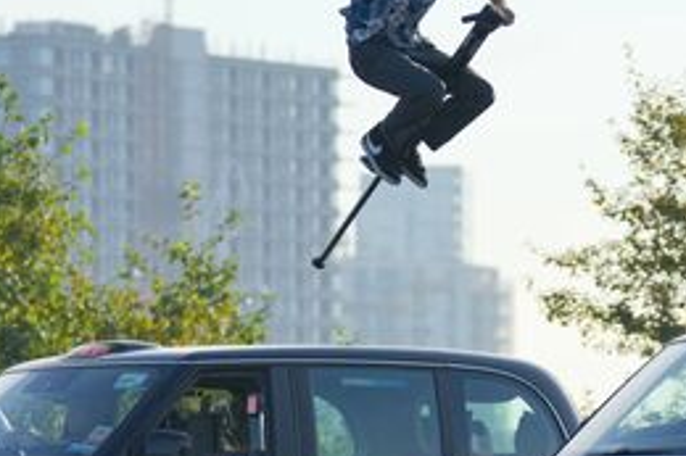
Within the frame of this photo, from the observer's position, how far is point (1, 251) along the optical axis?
243 ft

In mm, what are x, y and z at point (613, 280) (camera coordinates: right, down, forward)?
(4086, 798, 60771)

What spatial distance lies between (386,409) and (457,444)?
0.41 meters

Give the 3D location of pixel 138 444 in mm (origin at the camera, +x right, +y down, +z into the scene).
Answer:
(-1015, 1075, 20049)

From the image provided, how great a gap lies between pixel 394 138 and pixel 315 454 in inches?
94.6

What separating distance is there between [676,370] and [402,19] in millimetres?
2055

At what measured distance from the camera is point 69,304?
249ft

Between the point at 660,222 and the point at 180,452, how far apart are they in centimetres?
4166

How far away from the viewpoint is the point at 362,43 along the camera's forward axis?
18.5m

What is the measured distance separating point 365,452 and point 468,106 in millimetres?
2562

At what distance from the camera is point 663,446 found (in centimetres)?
1767

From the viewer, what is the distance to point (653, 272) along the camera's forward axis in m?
60.7

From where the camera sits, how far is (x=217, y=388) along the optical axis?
20.5 m

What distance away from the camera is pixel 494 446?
20.9 meters

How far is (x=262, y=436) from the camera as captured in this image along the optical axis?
66.9 ft

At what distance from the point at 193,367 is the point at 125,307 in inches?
2318

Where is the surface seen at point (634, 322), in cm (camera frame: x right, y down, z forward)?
(438, 143, 6042)

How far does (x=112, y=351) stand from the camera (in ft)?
67.6
